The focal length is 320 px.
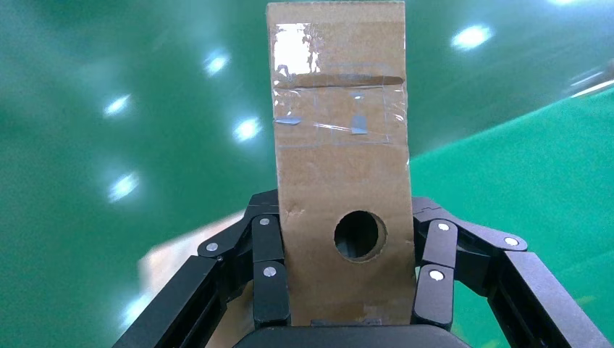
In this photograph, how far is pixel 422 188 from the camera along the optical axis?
2.027ft

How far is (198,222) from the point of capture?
2.229 feet

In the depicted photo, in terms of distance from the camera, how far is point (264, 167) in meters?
0.706

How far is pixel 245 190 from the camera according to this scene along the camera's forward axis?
69.1 centimetres

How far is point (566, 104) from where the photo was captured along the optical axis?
642 mm
